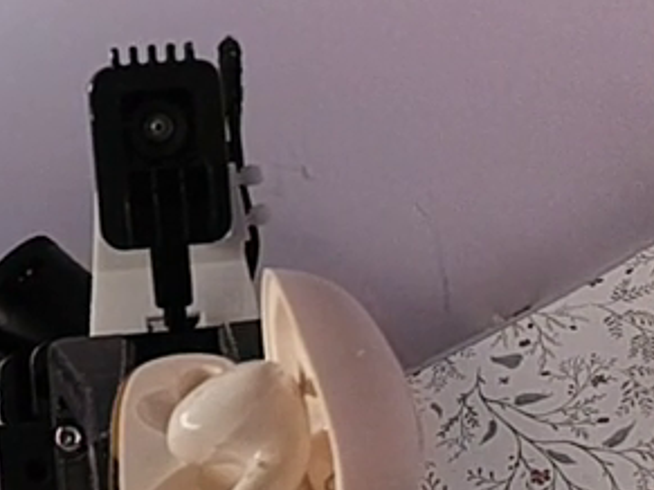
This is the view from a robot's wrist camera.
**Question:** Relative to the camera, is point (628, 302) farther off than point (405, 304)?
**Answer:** nope

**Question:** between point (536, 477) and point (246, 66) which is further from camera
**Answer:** point (246, 66)

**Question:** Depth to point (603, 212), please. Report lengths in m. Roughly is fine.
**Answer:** 0.79 m

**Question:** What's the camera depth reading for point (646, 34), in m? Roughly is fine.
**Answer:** 0.73 m

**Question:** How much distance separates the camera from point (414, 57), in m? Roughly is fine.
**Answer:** 0.69 m

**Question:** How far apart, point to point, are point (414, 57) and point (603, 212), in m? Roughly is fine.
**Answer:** 0.27 m

